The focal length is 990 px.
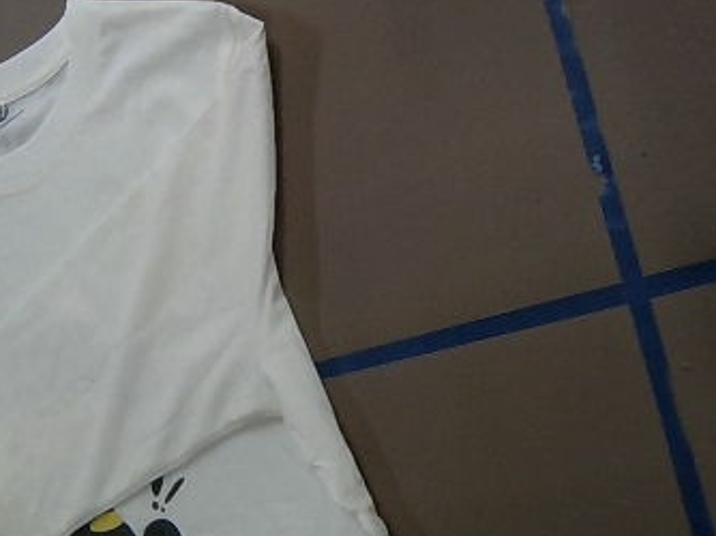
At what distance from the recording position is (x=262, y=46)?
0.538 metres

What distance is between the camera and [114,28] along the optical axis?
59.9 centimetres

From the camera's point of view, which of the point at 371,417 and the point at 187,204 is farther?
the point at 187,204

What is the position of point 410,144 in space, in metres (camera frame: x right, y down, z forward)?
(0.027, -0.063, 0.499)

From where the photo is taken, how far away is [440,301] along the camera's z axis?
49.3 centimetres

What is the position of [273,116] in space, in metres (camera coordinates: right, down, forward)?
(-0.047, -0.083, 0.542)

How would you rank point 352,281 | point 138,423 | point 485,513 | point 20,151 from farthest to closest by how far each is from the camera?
point 20,151
point 138,423
point 352,281
point 485,513

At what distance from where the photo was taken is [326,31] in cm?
52.3

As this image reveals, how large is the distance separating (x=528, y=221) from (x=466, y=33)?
98mm

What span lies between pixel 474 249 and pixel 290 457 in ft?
0.505

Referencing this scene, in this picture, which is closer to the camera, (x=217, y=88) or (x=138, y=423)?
(x=217, y=88)

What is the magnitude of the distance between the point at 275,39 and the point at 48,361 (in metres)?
0.257

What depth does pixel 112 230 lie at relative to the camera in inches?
23.85

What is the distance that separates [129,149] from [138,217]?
4.2 centimetres

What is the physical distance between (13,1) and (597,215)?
417 millimetres

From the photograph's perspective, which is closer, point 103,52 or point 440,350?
point 440,350

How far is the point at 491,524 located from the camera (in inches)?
19.07

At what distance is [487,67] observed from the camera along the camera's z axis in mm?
475

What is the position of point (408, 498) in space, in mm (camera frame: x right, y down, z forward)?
(25, 115, 508)

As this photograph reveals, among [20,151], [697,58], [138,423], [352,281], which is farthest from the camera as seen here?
[20,151]

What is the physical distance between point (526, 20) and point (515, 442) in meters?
0.201

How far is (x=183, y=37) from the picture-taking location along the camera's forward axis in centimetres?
57.2

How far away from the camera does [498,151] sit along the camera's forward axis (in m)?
0.474
